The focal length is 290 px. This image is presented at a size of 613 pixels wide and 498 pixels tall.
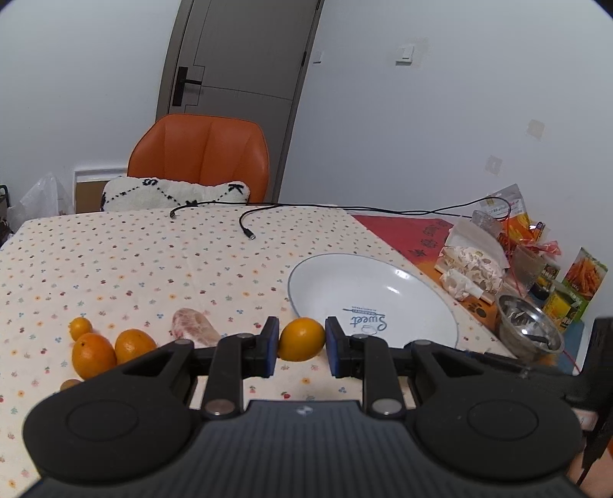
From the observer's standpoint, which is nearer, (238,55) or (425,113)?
(425,113)

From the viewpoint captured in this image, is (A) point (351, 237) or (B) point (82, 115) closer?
(A) point (351, 237)

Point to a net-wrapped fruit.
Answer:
[192, 326]

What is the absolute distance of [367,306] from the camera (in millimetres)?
351

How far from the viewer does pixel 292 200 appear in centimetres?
180.8

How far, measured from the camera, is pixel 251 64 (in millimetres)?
1398

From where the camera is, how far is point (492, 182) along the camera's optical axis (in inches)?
29.64

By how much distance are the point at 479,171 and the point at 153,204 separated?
102.4 centimetres

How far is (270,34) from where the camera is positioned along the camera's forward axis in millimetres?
1331

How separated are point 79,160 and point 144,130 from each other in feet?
1.408

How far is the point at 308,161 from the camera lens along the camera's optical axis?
163.1cm

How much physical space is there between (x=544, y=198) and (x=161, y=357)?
937 millimetres

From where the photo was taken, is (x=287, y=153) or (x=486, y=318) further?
(x=287, y=153)

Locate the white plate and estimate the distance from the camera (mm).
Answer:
(422, 284), 367 mm

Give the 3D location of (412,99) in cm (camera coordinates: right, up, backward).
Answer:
(43.4, 63.4, -96.9)

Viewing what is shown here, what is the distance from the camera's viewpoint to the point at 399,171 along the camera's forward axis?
1086 millimetres

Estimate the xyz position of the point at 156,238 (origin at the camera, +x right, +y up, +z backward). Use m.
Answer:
(-0.225, 0.026, -0.389)

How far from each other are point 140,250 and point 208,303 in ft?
0.494

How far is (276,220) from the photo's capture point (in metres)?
0.552
